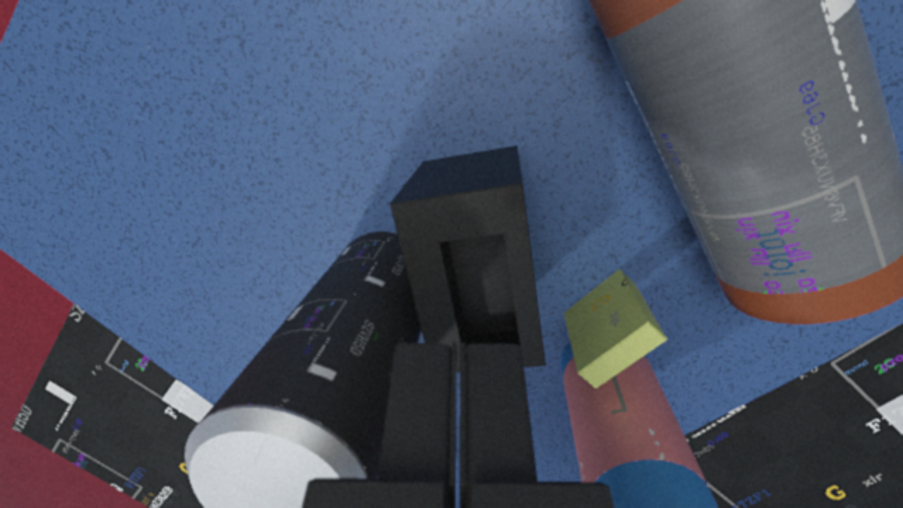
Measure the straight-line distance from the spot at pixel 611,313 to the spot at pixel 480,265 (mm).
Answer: 71 millimetres.
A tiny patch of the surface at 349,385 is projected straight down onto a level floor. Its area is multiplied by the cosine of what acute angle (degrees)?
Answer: 90 deg.
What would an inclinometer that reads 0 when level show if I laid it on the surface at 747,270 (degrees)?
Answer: 55 deg.
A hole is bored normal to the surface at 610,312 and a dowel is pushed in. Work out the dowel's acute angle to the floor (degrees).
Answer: 0 deg.
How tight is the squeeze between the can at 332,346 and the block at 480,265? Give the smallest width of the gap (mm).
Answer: 6 millimetres.
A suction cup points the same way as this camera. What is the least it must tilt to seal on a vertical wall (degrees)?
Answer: 65 deg.
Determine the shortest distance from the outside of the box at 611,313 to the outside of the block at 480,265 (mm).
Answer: 23 millimetres.
